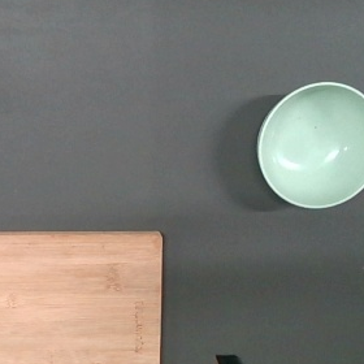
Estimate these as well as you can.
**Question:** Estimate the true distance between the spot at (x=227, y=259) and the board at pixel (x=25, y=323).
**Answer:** Around 26 centimeters.

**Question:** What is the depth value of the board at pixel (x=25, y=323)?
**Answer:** Around 59 centimeters.

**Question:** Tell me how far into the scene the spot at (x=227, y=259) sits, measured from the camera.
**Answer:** Around 63 centimeters.

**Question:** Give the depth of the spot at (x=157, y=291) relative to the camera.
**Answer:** Around 61 centimeters.

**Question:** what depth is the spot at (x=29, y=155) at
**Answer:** Around 57 centimeters.

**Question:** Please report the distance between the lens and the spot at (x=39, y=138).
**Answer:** Around 56 centimeters.

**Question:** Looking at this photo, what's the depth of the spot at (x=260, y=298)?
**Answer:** Around 65 centimeters.

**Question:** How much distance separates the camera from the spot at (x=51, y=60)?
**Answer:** Around 55 centimeters.

